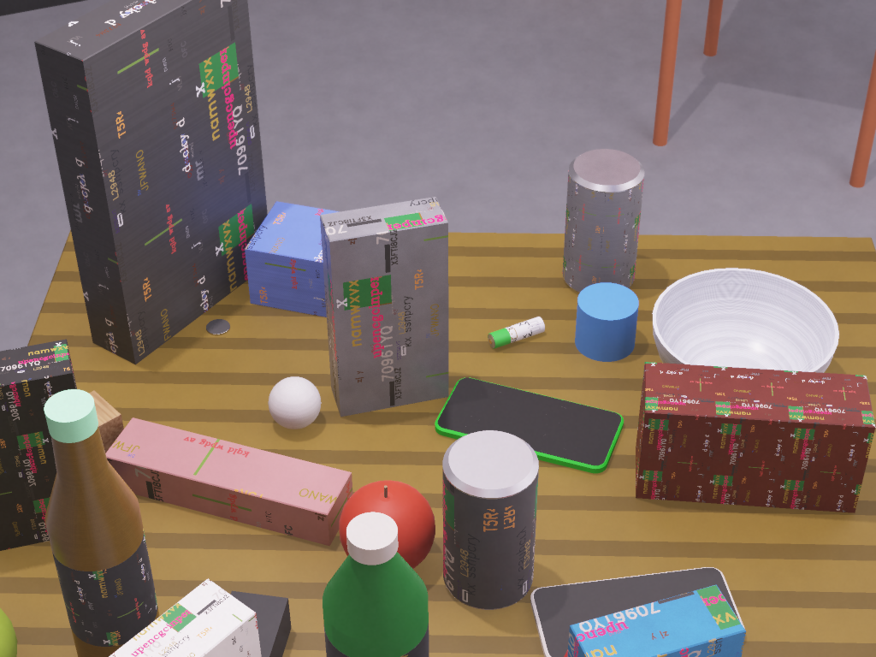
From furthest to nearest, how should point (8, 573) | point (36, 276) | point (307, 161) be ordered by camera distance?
point (307, 161) > point (36, 276) > point (8, 573)

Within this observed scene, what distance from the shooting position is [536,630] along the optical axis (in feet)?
3.54

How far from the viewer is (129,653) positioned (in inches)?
32.91

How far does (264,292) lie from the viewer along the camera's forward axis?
1.36 metres

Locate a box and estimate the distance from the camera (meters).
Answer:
(232, 480), 1.147 meters

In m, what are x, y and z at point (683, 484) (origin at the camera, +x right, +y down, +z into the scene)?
(0.188, 0.120, 1.164)

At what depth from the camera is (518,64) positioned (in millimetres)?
3181

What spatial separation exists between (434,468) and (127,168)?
0.34 m

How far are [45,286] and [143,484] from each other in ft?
4.94

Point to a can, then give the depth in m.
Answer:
(602, 219), 1.315 m

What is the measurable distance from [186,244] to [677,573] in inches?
19.81

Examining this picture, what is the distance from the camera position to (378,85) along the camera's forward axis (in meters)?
3.12

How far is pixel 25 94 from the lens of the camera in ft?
10.16

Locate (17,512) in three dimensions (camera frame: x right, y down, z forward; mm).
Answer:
(-311, 136, 1121)

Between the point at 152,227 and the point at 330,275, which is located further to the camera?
the point at 152,227

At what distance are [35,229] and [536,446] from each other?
173.8cm

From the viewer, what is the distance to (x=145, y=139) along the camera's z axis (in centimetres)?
120.8

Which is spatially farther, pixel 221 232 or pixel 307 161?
pixel 307 161

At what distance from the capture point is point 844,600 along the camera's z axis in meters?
1.10
